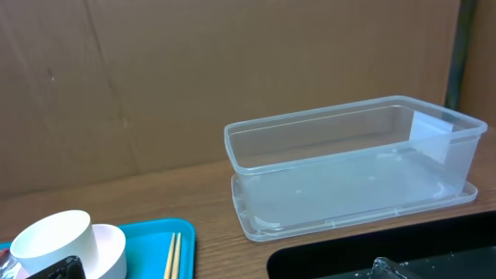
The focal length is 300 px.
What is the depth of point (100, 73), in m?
0.553
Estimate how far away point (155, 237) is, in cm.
43.0
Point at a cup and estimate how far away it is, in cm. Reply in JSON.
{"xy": [43, 239], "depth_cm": 32.3}
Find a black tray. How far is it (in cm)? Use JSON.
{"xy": [461, 251], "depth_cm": 32.1}
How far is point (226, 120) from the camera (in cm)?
61.5
